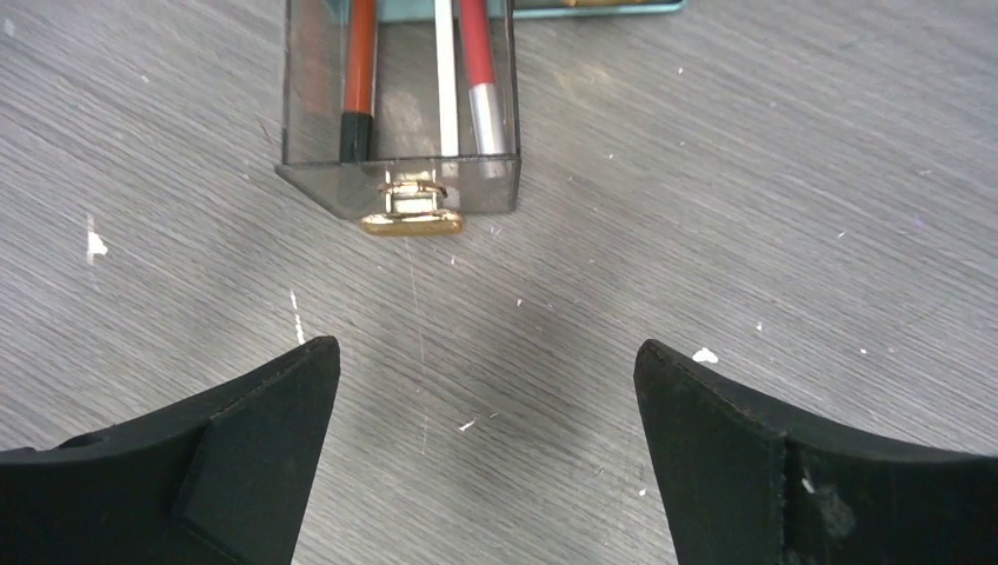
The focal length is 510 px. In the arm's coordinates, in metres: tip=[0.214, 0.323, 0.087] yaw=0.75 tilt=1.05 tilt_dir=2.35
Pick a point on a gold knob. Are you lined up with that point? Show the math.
Gold knob: at (417, 217)
Where the gripper would land, going straight down: (494, 359)
Error right in the picture ≈ -0.026 m
Error up in the picture ≈ 0.050 m
Picture right, in the arm's axes = (cos(yaw), sin(yaw)) = (cos(0.75), sin(0.75)) = (0.732, 0.682)
Picture up, in the arm's axes = (-sin(yaw), cos(yaw)) = (-0.682, 0.732)
Move = error right × picture right + error up × picture up = -0.026 × (0.732, 0.682) + 0.050 × (-0.682, 0.732) = (-0.053, 0.019) m
New position = tip + move = (0.214, 0.323) + (-0.053, 0.019) = (0.161, 0.342) m
Length of the move = √((-0.053)² + 0.019²) = 0.056 m
Lined up (within 0.02 m)? 0.056 ≥ 0.02, so no
